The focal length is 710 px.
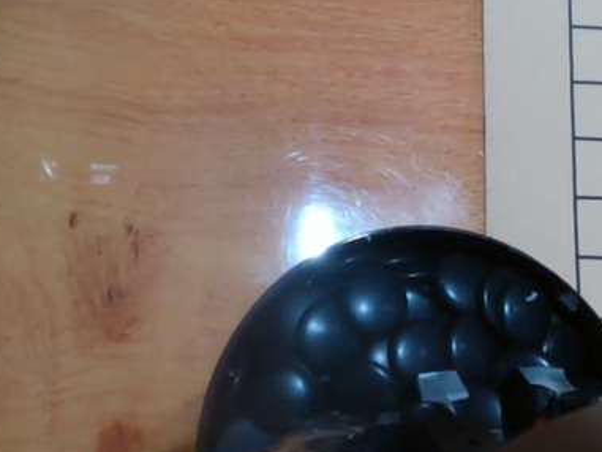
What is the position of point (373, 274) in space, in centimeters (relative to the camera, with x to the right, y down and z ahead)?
(2.2, 1.5, 22.0)

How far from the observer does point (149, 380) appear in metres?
0.249

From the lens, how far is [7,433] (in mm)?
246

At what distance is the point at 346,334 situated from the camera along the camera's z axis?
0.218 meters

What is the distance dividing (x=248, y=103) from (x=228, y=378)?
0.105 metres

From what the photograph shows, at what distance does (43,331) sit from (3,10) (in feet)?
0.381

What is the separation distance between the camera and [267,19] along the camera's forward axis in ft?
0.889

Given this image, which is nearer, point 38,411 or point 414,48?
point 38,411

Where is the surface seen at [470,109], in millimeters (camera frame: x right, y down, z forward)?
(64, -44, 267)

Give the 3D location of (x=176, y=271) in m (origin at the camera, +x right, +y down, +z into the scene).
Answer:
(-0.043, 0.016, 0.255)

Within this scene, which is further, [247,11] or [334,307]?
[247,11]

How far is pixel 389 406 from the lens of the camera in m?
0.214

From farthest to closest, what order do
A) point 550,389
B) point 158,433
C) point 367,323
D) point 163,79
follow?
point 163,79 > point 158,433 > point 367,323 > point 550,389

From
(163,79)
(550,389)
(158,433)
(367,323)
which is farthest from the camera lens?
(163,79)

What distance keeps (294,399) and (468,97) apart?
13.1 cm

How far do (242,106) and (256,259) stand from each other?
0.186 feet

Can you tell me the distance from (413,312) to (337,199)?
0.059 m

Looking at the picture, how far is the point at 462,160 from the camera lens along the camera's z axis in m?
0.263

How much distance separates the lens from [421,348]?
216 mm

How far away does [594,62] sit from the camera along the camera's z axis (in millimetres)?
270

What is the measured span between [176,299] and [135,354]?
0.075ft

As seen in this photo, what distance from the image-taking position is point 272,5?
0.272 metres
